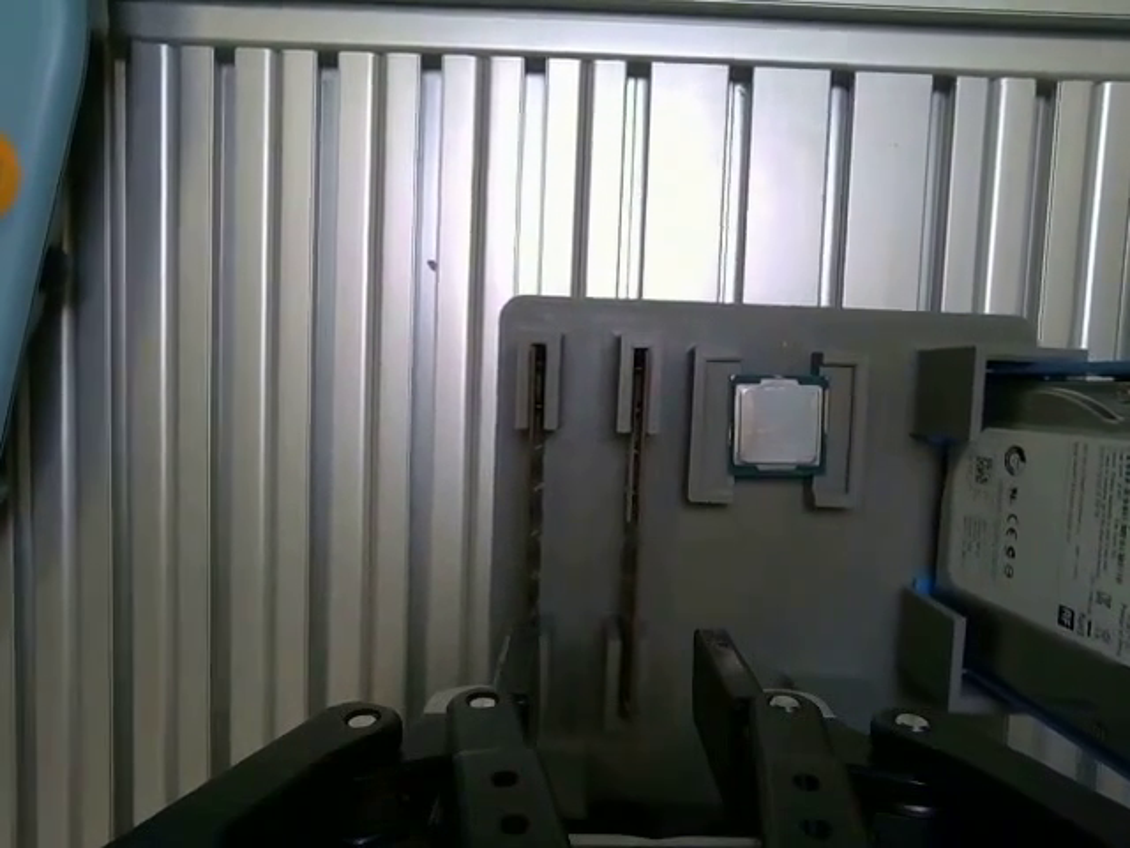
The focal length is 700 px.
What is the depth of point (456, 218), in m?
0.27
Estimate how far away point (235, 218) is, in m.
0.27
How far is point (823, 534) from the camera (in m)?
0.27
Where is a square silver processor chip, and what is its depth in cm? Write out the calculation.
Position in the image: (779, 410)
Opposite edges: (778, 378), (778, 470)
Size in pixels = 470 - 378 = 92 px
True size ≈ 3.4 cm
Distance = focal length · true size / size in pixels = 700 · 3.4 / 92 = 25.9 cm
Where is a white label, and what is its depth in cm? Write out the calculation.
Position in the image: (1037, 525)
Opposite edges: (1034, 622), (1045, 434)
Size in pixels = √((1045 - 1034)² + (622 - 434)²) = 188 px
True size ≈ 5.8 cm
Distance = focal length · true size / size in pixels = 700 · 5.8 / 188 = 21.6 cm
